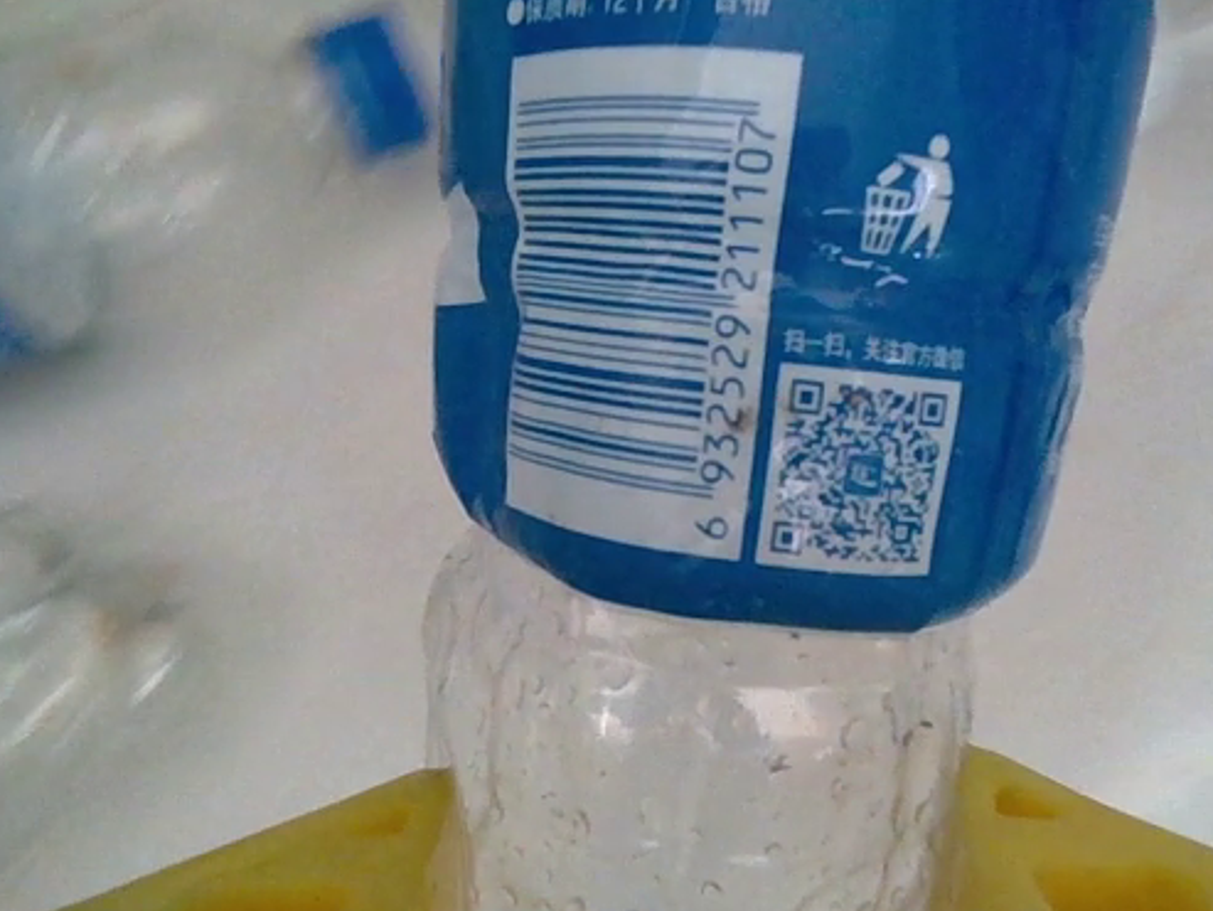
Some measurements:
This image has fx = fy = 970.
**Pick the item nearer the photo's right edge: the blue-labelled bottle near [791, 126] or the blue cap near [360, 55]?**
the blue-labelled bottle

**Would a hand coming straight in from the left edge of the frame pass the blue-labelled bottle near [791, 126]'s horizontal position before reaching the blue cap near [360, 55]'s?**
no

